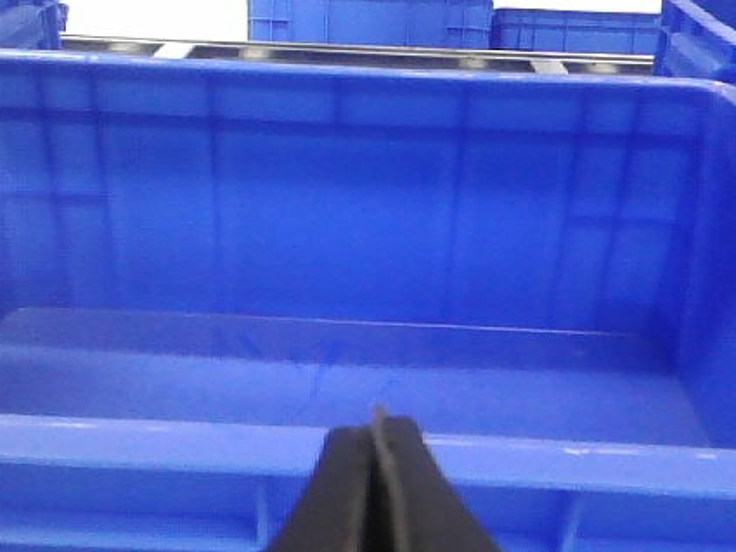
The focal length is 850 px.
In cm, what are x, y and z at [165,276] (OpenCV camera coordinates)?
(-12.3, 0.0, 51.5)

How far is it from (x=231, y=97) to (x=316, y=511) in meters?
0.400

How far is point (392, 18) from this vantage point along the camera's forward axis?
1.481m

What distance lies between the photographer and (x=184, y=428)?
189 mm

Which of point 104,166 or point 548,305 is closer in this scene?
point 104,166

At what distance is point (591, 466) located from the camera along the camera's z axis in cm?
18.6

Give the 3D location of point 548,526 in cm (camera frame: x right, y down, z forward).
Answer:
(4.1, 5.7, 19.7)

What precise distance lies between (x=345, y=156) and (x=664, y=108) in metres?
0.175

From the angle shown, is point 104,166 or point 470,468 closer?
point 470,468

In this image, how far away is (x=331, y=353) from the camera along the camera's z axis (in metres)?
0.502

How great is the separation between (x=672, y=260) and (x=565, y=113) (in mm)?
110

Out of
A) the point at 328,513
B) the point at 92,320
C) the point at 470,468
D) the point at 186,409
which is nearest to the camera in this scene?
the point at 328,513

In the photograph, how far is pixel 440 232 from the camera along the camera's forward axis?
500mm

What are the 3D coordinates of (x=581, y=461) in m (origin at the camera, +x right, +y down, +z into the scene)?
(0.046, 0.040, 0.187)

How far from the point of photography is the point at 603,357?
50.9 centimetres

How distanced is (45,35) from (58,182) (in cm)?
28.8

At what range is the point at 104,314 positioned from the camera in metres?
0.524

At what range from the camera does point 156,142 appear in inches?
18.72

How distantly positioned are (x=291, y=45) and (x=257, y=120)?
71.7cm

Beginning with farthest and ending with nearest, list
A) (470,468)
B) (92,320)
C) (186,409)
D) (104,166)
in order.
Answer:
(92,320) > (104,166) > (186,409) > (470,468)

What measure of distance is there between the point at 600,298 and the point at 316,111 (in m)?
0.205

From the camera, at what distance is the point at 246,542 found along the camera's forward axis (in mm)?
198

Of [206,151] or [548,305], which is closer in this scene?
[206,151]
